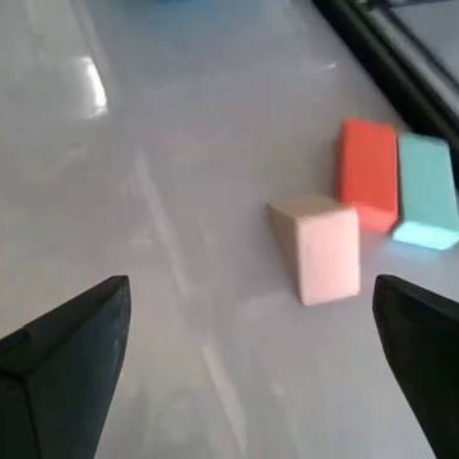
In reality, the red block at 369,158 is 31 millimeters wide.
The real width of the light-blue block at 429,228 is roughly 29 millimeters.
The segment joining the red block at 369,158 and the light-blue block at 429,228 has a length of 47 millimeters.
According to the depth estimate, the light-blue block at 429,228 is 201 millimeters from the camera.
